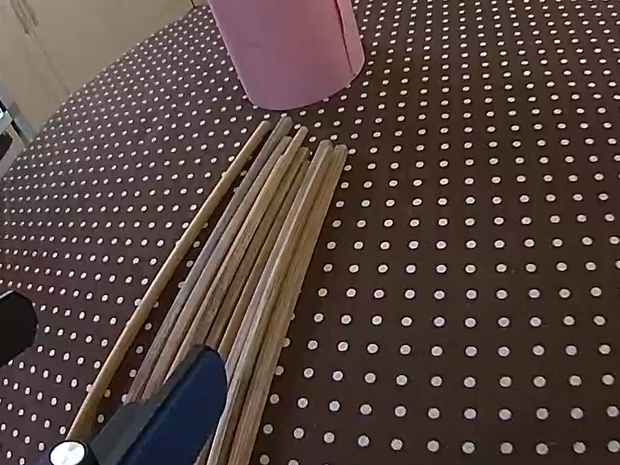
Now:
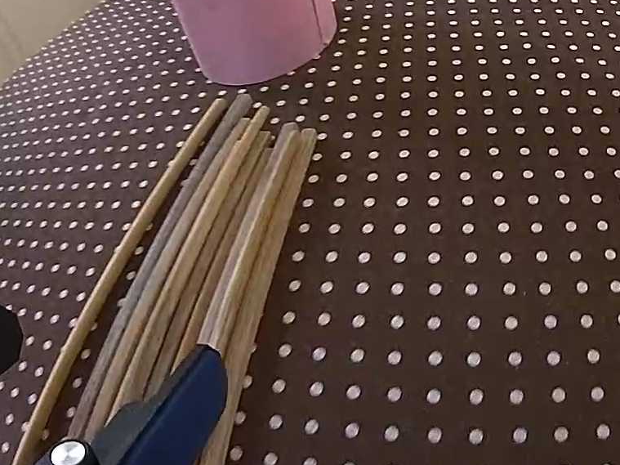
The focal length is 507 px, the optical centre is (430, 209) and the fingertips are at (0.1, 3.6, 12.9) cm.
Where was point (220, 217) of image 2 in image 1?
[265, 218]
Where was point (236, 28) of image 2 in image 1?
[278, 62]
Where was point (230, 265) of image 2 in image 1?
[272, 258]
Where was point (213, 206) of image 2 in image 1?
[260, 209]
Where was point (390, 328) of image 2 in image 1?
[403, 324]
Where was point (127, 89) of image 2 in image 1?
[181, 113]
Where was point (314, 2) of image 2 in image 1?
[345, 40]
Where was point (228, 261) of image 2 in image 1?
[271, 256]
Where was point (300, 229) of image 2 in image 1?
[332, 226]
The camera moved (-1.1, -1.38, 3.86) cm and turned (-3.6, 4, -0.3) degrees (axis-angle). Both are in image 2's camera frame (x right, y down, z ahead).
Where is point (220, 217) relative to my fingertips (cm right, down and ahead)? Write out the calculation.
Match in image 1: (265, 218)
Lens distortion: significant, but it mostly cancels in the depth
Without the rotation = (265, 218) rotated by (3.6, -4, 0.3) degrees = (225, 185)
Parallax in y = 185 - 217 = -32 px
Pixels from centre = 185 - 209 = -24 px
Depth = (focal length * move down - pixels from centre * move ahead) / parallax = (507 * (-1.38) - (-24) * 3.86) / (-32) = (-699.66 - (-92.64)) / (-32) = -607.02 / (-32) = 19.0 cm
Right of the camera ~ -8.4 cm
Down from the camera ~ 0.3 cm
From the fingertips = (right, down, depth) - fingertips = (-8.4, 0.3, 19.0) - (0.1, 3.6, 12.9) = (-8.5, -3.3, 6.1) cm
Between the fingers? no
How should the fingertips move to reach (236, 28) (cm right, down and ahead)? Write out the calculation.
Match in image 1: (278, 62)
Lens distortion: too large to triangulate
Estimated depth ~ 21.8 cm
Right of the camera ~ -9.2 cm
Down from the camera ~ -8.6 cm
From the fingertips = (right, down, depth) - fingertips = (-9.2, -8.6, 21.8) - (0.1, 3.6, 12.9) = (-9.3, -12.2, 8.9) cm
Between the fingers? no
